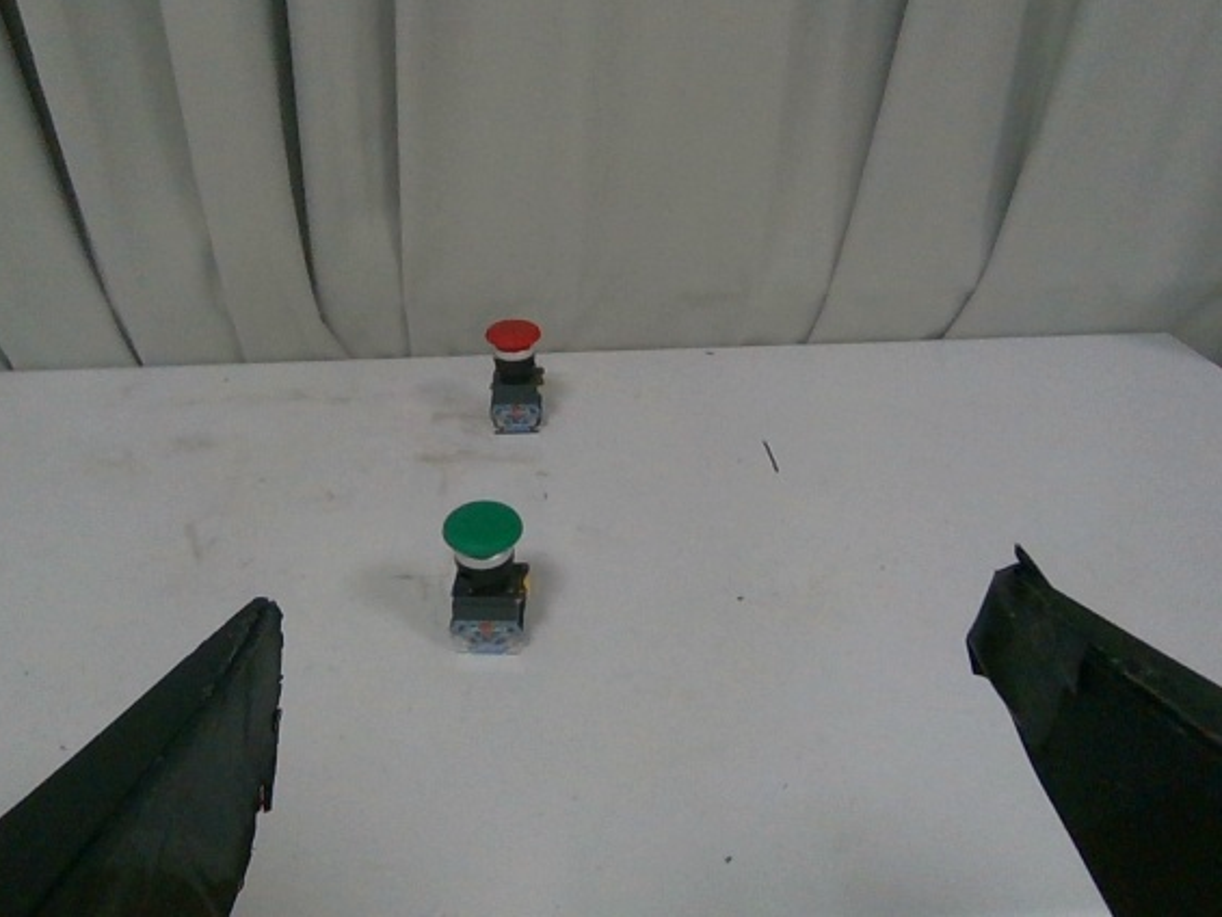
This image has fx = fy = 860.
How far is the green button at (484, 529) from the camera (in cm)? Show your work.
Physical span ≈ 3.8 cm
Edges: (444, 529), (522, 529)
Apparent span = 522 − 444 = 78 px
Distance from the camera = focal length × physical span / apparent span = 860 × 3.8 / 78 = 41.9 cm
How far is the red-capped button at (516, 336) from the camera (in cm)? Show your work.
Physical span ≈ 3.7 cm
Edges: (485, 336), (539, 336)
Apparent span = 539 − 485 = 54 px
Distance from the camera = focal length × physical span / apparent span = 860 × 3.7 / 54 = 58.9 cm
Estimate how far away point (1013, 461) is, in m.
0.576
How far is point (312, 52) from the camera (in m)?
0.570
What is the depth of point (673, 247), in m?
0.660
